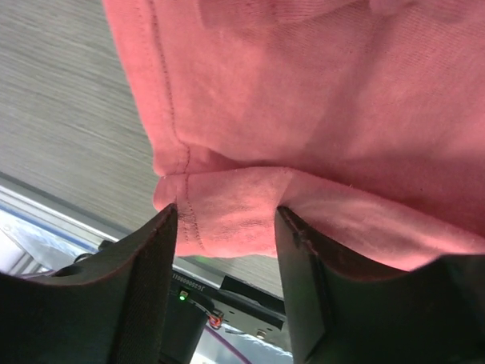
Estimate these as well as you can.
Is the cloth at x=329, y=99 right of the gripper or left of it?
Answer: right
